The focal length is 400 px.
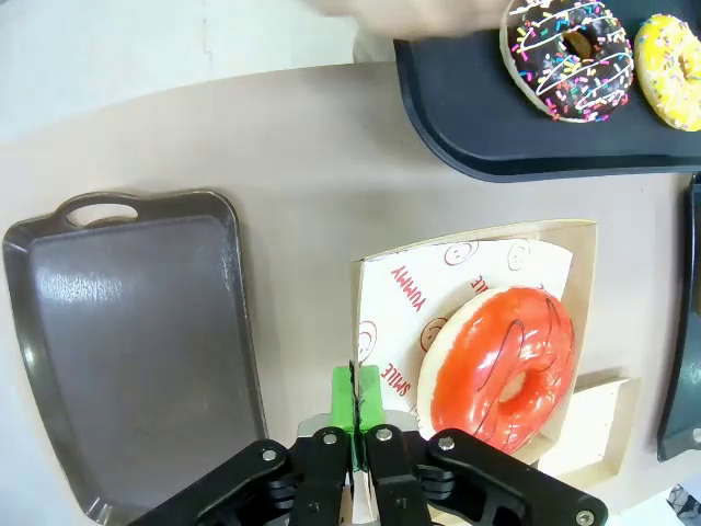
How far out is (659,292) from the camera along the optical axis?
14.17 inches

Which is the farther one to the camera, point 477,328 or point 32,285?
point 32,285

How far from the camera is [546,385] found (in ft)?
0.565

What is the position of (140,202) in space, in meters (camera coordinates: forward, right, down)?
(0.314, -0.185, -0.059)

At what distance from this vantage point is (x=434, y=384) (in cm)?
16.4

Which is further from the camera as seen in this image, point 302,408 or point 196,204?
point 302,408

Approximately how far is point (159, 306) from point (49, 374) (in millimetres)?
190

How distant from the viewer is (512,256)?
0.546 ft

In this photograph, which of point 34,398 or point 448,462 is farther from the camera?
point 34,398

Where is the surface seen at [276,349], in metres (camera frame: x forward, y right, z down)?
(0.359, -0.068, 0.074)

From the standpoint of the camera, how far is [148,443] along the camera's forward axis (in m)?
0.369

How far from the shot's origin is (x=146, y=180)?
333 millimetres

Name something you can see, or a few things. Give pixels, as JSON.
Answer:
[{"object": "yellow donut", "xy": [670, 60]}]

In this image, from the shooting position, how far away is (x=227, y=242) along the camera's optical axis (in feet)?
1.118

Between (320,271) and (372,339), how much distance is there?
195mm

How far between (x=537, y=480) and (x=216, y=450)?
1.220ft

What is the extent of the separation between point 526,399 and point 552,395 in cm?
1.5

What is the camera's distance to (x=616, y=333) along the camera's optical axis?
366mm
